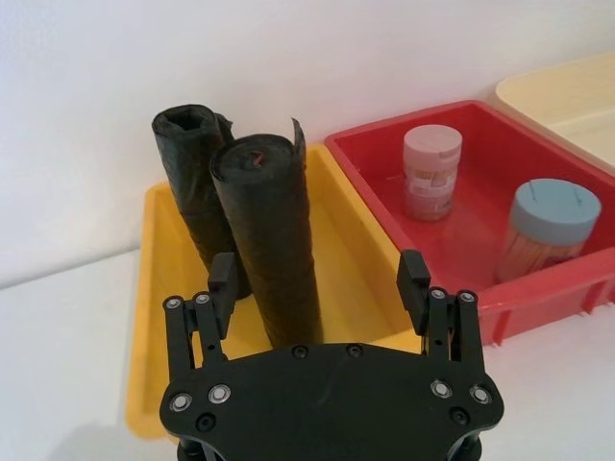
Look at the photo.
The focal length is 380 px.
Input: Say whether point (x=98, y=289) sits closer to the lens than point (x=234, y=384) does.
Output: No.
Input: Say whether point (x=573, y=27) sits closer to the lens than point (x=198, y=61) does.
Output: No.
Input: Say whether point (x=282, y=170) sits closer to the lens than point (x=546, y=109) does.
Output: Yes.
